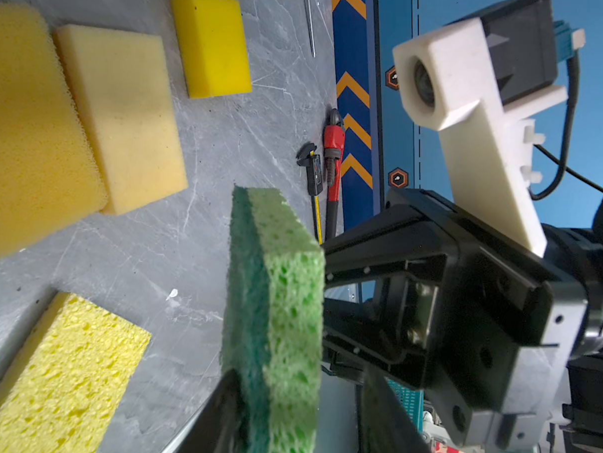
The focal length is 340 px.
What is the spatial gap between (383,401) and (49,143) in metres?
0.208

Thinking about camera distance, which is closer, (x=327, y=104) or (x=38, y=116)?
(x=38, y=116)

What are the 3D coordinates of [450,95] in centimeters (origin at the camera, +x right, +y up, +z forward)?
(5.2, 4.4, 11.5)

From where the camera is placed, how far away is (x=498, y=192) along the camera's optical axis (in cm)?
13.1

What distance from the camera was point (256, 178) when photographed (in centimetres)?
41.8

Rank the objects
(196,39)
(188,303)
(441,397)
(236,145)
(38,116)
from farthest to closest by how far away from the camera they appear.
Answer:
(236,145)
(188,303)
(196,39)
(38,116)
(441,397)

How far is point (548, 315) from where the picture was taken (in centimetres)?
11.1

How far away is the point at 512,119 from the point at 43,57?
0.232 metres

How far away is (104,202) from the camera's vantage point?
0.220m

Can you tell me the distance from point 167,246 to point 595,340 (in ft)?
0.952

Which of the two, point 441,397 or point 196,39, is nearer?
point 441,397

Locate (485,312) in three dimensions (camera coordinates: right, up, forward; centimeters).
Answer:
(7.0, -3.0, 13.0)

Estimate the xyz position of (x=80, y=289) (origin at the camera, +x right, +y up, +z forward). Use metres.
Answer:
(-0.152, -0.039, 0.236)

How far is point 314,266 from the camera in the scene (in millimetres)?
77

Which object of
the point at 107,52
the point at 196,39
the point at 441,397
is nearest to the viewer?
the point at 441,397

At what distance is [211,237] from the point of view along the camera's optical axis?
35.2 centimetres

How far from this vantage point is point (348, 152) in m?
0.748

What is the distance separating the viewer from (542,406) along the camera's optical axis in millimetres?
125

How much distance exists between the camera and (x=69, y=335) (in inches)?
8.56

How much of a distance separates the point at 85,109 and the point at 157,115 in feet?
0.180

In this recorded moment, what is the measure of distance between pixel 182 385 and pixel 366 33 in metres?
0.655

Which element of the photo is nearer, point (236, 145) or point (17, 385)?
point (17, 385)

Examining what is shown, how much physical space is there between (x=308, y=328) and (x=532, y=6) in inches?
4.70
